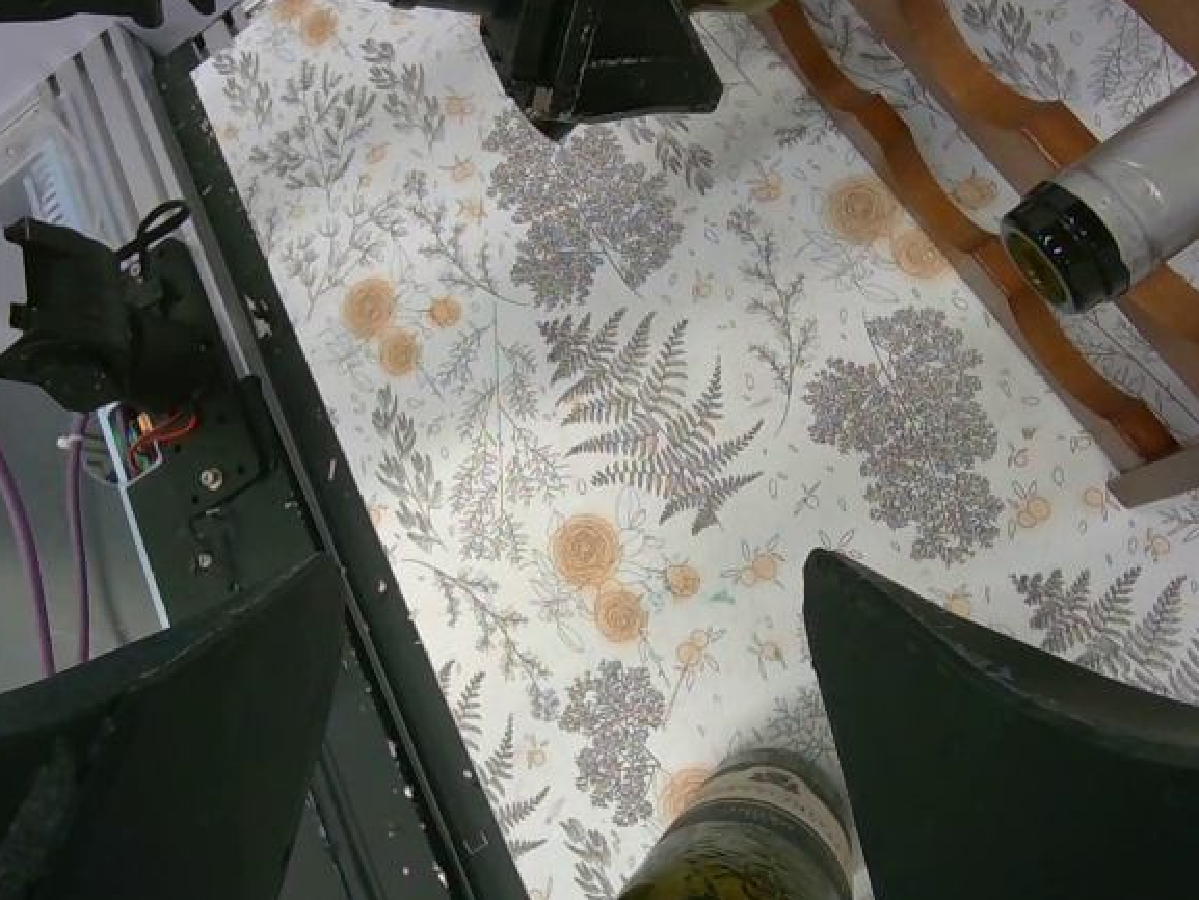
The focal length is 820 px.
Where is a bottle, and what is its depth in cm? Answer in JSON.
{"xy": [1123, 210], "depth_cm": 15.7}
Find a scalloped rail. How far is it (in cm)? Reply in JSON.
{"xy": [865, 113], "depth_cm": 40.2}
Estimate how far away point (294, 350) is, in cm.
54.8
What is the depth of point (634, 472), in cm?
45.4
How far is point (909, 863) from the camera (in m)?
0.10
